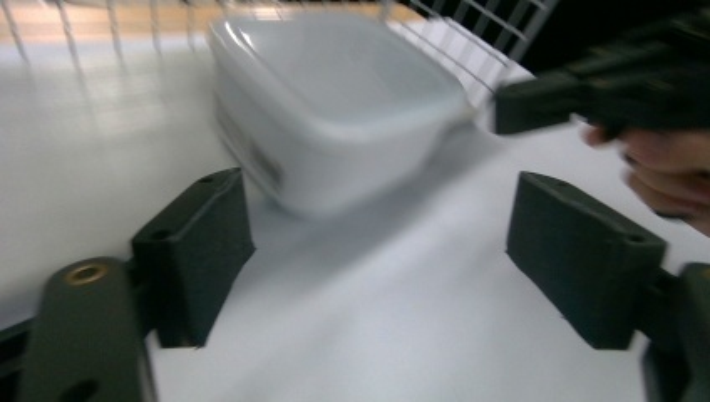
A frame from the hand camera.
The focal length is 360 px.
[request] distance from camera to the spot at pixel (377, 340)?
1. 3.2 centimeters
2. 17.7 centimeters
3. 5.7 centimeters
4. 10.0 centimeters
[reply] 2
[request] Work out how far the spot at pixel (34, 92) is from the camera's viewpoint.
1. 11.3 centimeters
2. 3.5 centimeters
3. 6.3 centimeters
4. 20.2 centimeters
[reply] 4
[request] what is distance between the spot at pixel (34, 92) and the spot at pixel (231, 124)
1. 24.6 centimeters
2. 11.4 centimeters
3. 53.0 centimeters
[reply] 2
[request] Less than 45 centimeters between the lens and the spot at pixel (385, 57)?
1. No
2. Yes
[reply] 2
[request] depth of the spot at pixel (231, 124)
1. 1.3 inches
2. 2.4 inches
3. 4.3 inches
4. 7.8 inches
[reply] 4
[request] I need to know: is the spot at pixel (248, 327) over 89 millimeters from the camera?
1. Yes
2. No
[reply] 1
